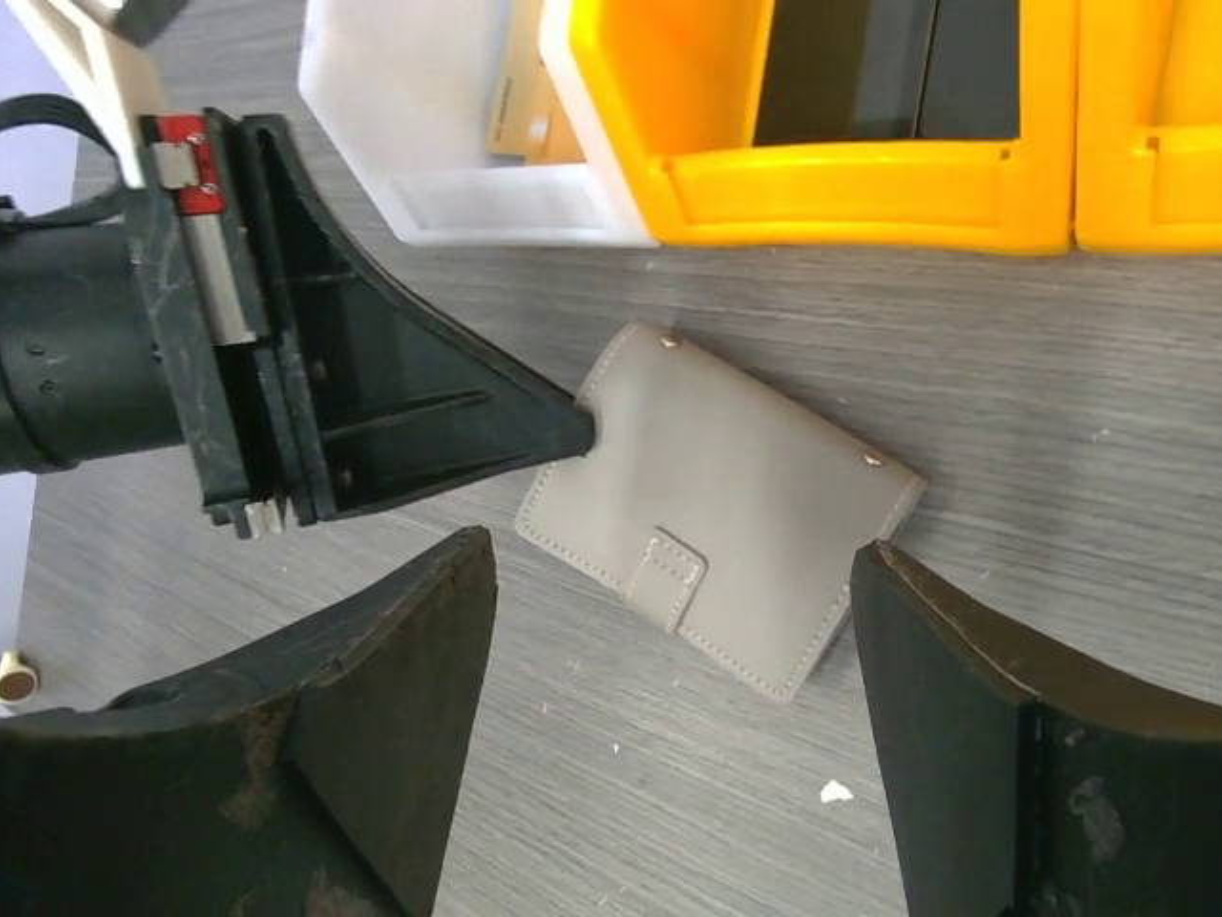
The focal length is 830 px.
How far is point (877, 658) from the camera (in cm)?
12.9
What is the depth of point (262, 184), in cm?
18.6
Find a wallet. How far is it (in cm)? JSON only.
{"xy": [726, 497], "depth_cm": 24.7}
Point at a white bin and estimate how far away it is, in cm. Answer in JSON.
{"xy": [400, 56], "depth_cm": 29.4}
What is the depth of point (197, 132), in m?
0.173
